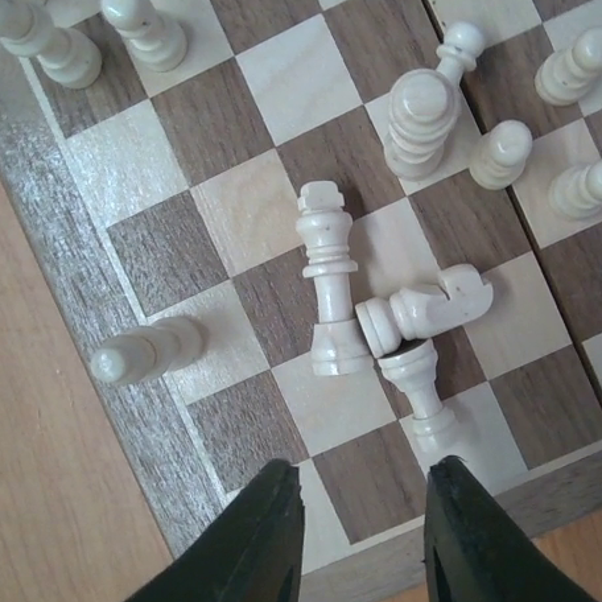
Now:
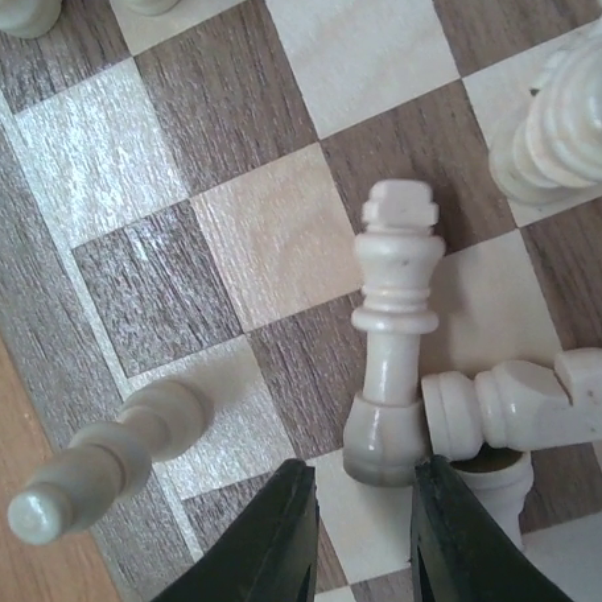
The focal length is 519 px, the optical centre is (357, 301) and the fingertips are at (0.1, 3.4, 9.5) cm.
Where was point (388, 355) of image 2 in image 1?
[329, 290]
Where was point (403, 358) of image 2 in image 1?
[339, 290]
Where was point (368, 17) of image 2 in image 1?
[303, 69]
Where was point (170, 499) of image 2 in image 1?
[178, 404]
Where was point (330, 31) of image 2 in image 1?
[279, 78]
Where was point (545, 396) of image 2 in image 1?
[431, 296]
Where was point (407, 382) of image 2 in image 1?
[344, 305]
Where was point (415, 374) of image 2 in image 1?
[349, 300]
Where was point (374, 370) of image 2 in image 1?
[322, 302]
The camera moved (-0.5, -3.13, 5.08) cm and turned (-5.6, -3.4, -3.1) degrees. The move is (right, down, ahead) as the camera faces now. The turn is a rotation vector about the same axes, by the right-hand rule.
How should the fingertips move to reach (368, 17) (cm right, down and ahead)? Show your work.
Match in image 1: (303, 69)
Lens distortion: small
With the camera's turn undone = (303, 69) rotated by (5.6, 3.4, 3.1) degrees = (347, 4)
Shift in x = 347 - 368 = -21 px
Pixels from centre = 347 - 357 = -10 px
Depth = (focal length * move right - pixels from centre * move ahead) / shift = (519 * (-0.5) - (-10) * 5.08) / (-21) = (-259.5 - (-50.8)) / (-21) = -208.7 / (-21) = 9.9 cm
Right of the camera = (x - centre x) * depth / focal length = (368 - 357) * 9.9 / 519 = 0.2 cm
Down from the camera = (y - centre y) * depth / focal length = (17 - 301) * 9.9 / 519 = -5.4 cm
From the fingertips = (right, down, depth) - fingertips = (0.2, -5.4, 9.9) - (0.1, 3.4, 9.5) = (0.1, -8.8, 0.4) cm
Is that point where the fingertips would close? no
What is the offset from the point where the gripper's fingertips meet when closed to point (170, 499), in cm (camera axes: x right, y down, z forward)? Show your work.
Match in image 1: (178, 404)
Lens distortion: small
With the camera's turn undone = (178, 404) rotated by (5.6, 3.4, 3.1) degrees = (210, 342)
Shift in y = 342 - 499 = -157 px
Pixels from centre = 342 - 301 = 41 px
Depth = (focal length * move down - pixels from centre * move ahead) / shift = (519 * (-3.13) - 41 * 5.08) / (-157) = (-1624.47 - 208.28) / (-157) = -1832.75 / (-157) = 11.7 cm
Right of the camera = (x - centre x) * depth / focal length = (170 - 357) * 11.7 / 519 = -4.2 cm
Down from the camera = (y - centre y) * depth / focal length = (499 - 301) * 11.7 / 519 = 4.5 cm
From the fingertips = (right, down, depth) - fingertips = (-4.2, 4.5, 11.7) - (0.1, 3.4, 9.5) = (-4.3, 1.1, 2.2) cm
Is that point where the fingertips would close? no
